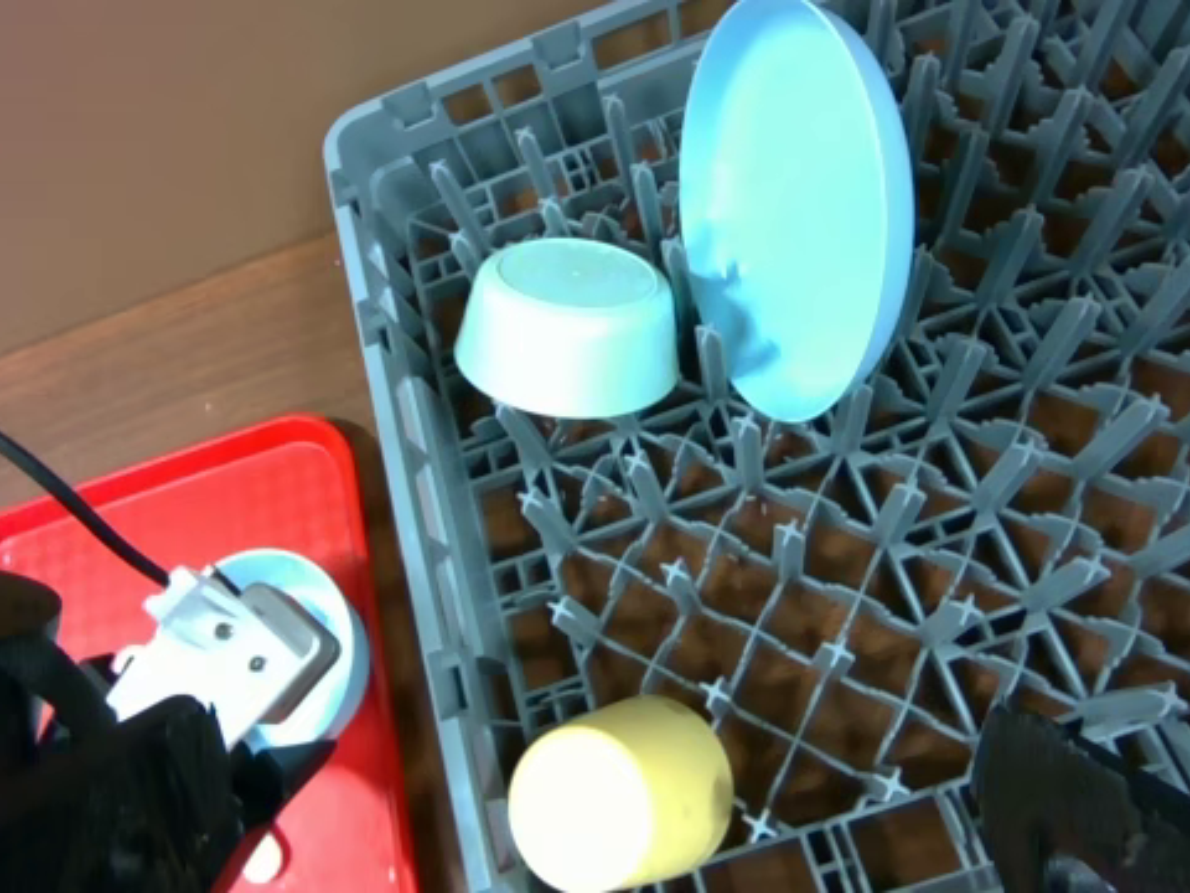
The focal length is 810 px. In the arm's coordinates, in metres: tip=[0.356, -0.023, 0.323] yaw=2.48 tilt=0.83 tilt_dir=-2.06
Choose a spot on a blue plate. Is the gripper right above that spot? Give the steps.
Blue plate: pixel (797, 207)
Where the gripper would land: (707, 762)
Offset right in the picture ≈ 0.053 m
Offset up in the picture ≈ 0.241 m
Picture right, in the arm's axes = (cos(yaw), sin(yaw)) = (cos(2.48), sin(2.48)) = (-0.789, 0.614)
Picture up, in the arm's axes = (-sin(yaw), cos(yaw)) = (-0.614, -0.789)
Move = offset right · picture right + offset up · picture up = 0.053 · (-0.789, 0.614) + 0.241 · (-0.614, -0.789) = (-0.190, -0.158) m
New position = tip + move = (0.356, -0.023) + (-0.190, -0.158) = (0.166, -0.181) m
Distance to move = √((-0.190)² + (-0.158)²) = 0.247 m
Lined up (within 0.02 m)? 0.247 ≥ 0.02, so no
